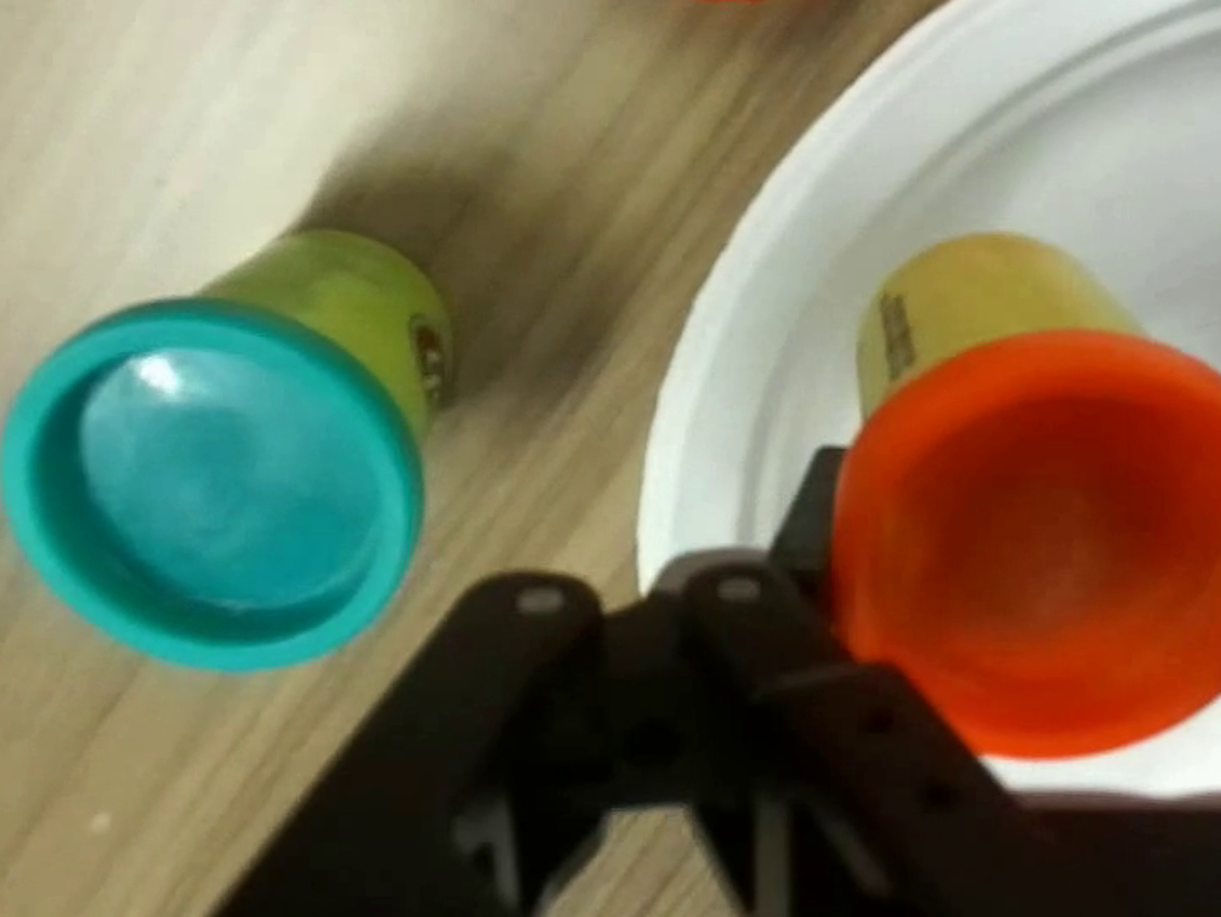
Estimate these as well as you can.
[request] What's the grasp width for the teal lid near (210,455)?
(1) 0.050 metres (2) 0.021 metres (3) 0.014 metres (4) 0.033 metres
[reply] (1) 0.050 metres
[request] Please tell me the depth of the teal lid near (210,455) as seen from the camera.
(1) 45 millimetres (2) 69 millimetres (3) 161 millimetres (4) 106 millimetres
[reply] (3) 161 millimetres
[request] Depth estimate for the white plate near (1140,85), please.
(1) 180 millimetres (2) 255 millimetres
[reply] (1) 180 millimetres
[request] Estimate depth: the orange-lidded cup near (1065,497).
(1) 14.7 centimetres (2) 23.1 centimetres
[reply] (1) 14.7 centimetres
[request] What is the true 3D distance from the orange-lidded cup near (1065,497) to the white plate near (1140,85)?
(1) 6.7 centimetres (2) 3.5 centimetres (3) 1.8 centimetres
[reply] (1) 6.7 centimetres
